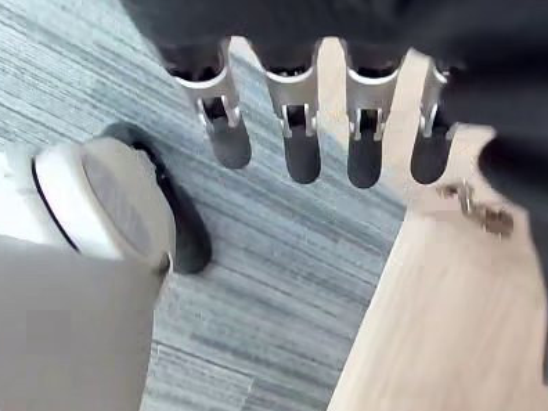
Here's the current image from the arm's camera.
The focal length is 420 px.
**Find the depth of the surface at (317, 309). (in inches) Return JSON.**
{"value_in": 22}

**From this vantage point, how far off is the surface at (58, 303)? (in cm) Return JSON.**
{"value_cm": 18}

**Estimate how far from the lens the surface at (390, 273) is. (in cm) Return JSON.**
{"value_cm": 57}

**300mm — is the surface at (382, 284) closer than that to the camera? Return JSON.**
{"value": false}

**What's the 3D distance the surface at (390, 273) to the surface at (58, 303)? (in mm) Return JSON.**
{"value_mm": 462}

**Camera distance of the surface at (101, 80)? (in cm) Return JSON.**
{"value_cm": 55}

